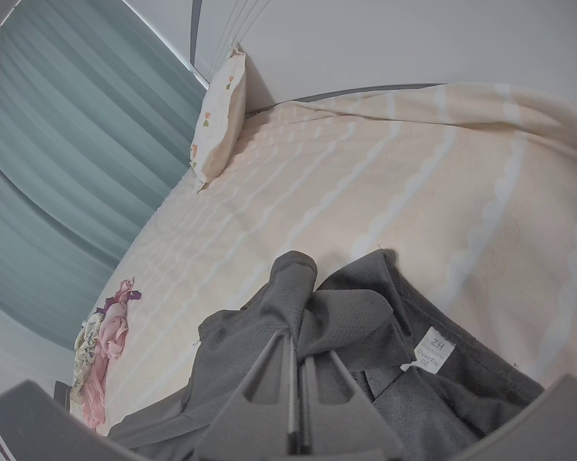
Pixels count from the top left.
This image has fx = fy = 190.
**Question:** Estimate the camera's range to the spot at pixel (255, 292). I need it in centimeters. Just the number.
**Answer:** 20.4

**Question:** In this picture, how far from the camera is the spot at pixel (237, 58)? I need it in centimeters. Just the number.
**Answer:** 42.3

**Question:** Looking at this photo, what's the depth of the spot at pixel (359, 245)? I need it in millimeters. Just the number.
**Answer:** 165

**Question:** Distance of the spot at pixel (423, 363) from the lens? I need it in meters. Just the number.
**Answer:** 0.086

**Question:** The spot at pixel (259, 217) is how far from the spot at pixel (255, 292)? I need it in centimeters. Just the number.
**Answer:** 11.9

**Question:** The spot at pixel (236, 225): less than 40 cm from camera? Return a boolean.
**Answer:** True

